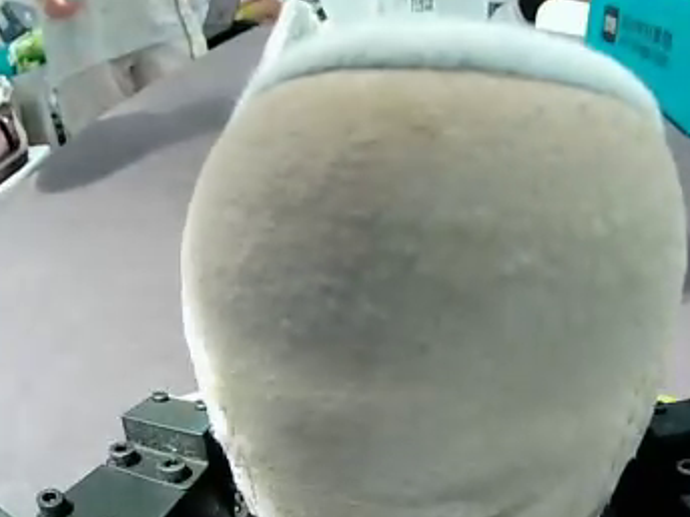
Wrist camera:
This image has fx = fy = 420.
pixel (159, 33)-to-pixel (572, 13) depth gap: 0.39 metres
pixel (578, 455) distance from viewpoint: 0.05 metres
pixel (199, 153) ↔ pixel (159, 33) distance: 0.72 metres
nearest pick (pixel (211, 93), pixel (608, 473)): pixel (608, 473)
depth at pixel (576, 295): 0.05 metres
